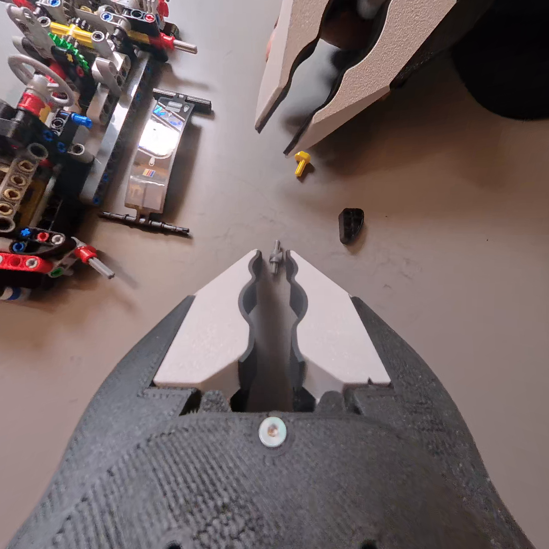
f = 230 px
Q: distance between pixel 210,114 and pixel 209,14 (inches)? Roughly is fine. Number only. 4
Please report the distance between the lens and pixel 209,14. Use inches. Roughly is fine. Number only. 7
If I'm looking through this camera, how far away is pixel 518,482 (inches)? Roughly is fine. Number only. 6
Taking depth into account, what's the distance between pixel 493,66 and pixel 98,63 (inches)? Roughly is fine. Number only. 11
How much distance separates the camera from pixel 210,114 (inches)? Roughly is fine. Number only. 7
Estimate depth: pixel 493,66. Use inches. Roughly is fine. Number only. 7
